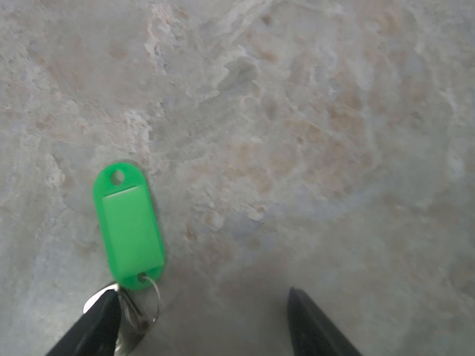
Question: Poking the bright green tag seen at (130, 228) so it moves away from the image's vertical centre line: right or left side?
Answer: right

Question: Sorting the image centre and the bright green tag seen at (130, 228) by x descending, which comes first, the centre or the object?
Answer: the centre

